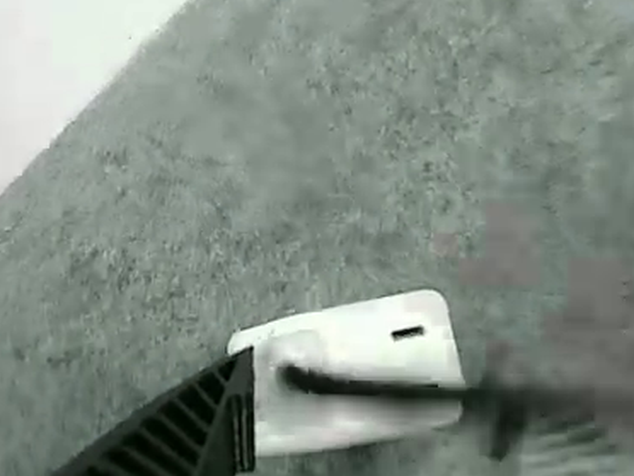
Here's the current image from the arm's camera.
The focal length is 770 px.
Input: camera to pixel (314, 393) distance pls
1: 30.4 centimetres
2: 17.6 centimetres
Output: 2
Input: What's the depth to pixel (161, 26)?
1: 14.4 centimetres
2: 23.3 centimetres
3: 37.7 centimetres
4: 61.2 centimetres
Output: 2
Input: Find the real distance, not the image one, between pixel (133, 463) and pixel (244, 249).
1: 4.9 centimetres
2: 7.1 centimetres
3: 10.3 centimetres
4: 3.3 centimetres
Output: 3
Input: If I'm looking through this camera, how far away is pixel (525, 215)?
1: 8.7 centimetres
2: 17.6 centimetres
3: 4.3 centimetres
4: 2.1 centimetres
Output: 2
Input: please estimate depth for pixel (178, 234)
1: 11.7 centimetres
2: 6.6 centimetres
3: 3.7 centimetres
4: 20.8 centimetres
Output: 4
